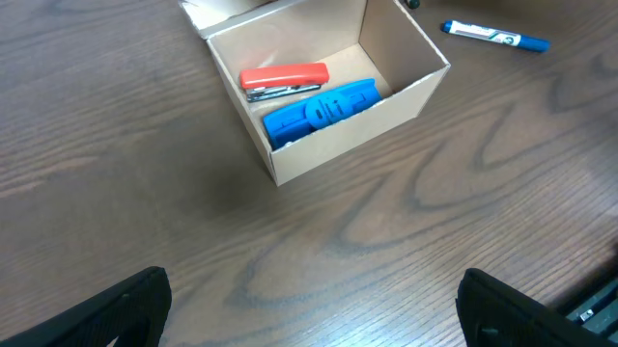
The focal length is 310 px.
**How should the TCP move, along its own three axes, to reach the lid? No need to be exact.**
13 centimetres left, 8 centimetres up, 39 centimetres forward

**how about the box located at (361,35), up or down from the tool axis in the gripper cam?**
up

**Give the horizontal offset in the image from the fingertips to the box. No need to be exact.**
6 centimetres right

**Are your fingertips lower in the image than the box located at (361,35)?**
yep

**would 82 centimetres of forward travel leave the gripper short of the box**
nope

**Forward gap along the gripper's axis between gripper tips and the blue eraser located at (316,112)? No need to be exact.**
28 centimetres

